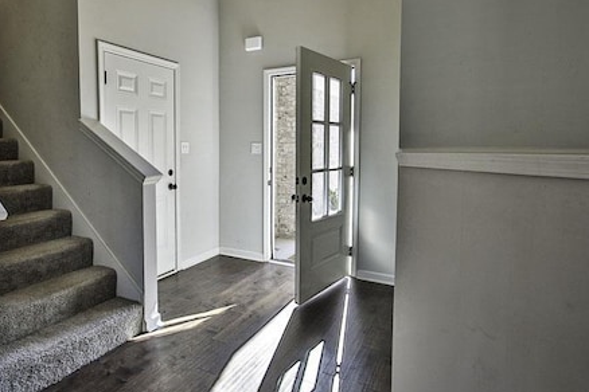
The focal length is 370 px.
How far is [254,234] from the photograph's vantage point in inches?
168

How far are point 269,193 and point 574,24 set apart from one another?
10.4 ft

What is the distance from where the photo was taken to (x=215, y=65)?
13.7ft

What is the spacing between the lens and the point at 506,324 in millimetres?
1245

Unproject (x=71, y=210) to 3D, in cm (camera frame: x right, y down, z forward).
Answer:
(-182, 11, 288)

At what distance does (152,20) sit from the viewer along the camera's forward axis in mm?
3303

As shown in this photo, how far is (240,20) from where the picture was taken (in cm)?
405

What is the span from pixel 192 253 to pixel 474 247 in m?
3.25

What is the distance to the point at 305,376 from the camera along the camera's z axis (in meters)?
2.27

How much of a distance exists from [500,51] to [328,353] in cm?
198

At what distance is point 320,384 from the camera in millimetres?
2196

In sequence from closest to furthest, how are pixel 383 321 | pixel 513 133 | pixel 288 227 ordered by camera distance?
pixel 513 133, pixel 383 321, pixel 288 227

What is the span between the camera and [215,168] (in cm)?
432

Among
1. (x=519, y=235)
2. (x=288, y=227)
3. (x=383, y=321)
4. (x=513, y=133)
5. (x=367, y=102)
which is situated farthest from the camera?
(x=288, y=227)

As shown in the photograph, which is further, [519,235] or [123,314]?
[123,314]

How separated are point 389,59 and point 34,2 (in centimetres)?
315

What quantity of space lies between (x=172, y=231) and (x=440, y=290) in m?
2.87

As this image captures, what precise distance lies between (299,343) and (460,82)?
1.93 meters

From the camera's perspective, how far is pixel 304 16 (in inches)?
148

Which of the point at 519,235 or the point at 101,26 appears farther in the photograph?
the point at 101,26

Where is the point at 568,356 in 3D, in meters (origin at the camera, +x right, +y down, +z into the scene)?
(0.70, 0.41, 1.08)

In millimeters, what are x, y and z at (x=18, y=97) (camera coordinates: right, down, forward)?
(-2503, -893, 3076)

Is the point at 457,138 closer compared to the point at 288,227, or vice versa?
the point at 457,138
